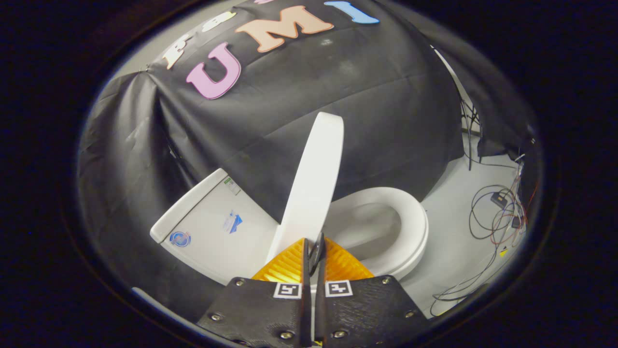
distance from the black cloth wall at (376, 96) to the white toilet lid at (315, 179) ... 0.56 m
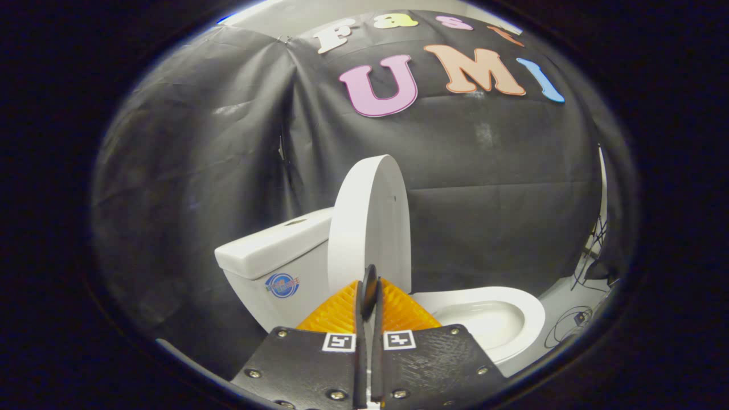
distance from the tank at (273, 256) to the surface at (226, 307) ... 0.40 m
